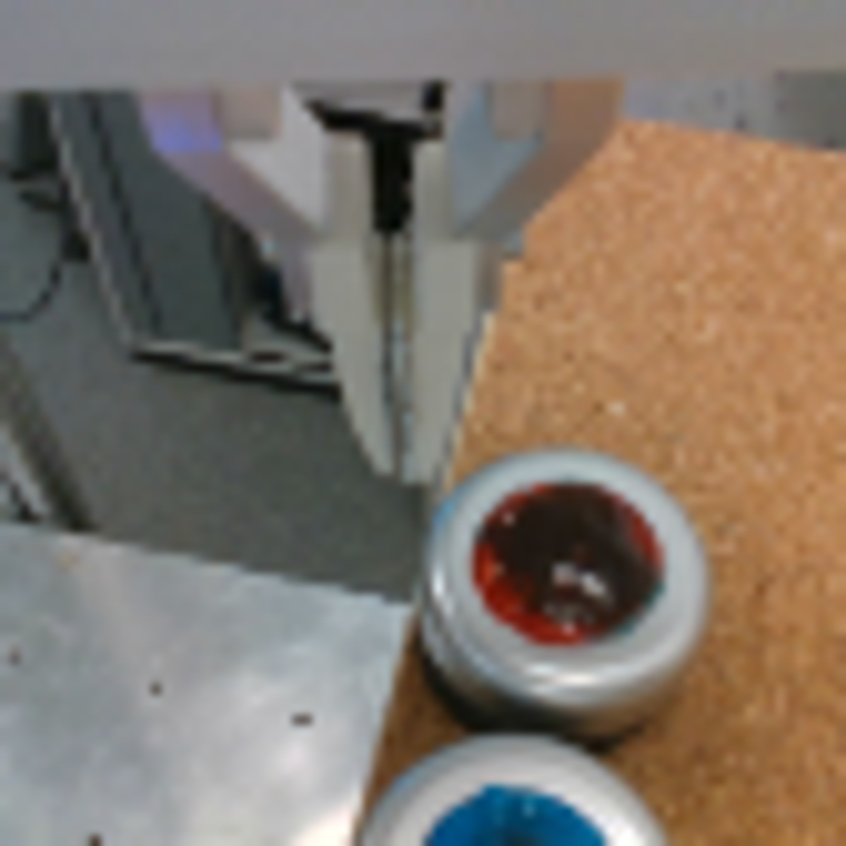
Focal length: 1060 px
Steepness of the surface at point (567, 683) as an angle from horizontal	36 deg
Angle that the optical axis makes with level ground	54 deg
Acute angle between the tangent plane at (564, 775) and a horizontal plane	5 deg
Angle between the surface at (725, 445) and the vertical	90 deg
